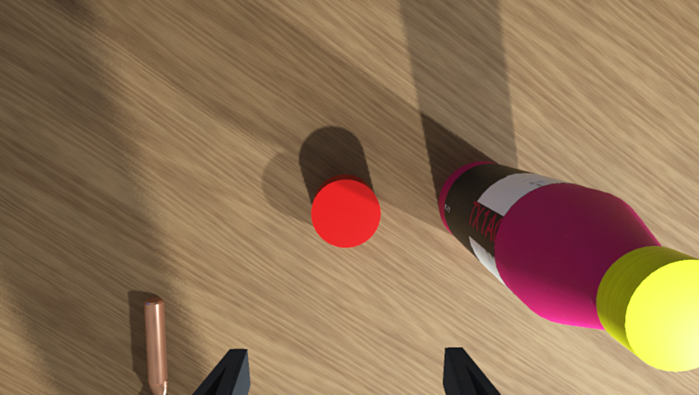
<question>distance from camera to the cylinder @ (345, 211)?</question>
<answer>25.0 centimetres from the camera.</answer>
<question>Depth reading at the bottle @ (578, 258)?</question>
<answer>Approximately 13.9 centimetres.</answer>
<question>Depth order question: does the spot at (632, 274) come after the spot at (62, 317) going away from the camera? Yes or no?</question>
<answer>No</answer>
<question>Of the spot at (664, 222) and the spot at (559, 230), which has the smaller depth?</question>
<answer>Going with the spot at (559, 230).</answer>
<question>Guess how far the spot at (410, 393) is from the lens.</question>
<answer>I'd say 29.7 centimetres.</answer>
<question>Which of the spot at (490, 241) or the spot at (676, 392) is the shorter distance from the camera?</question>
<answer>The nearer one is the spot at (490, 241).</answer>
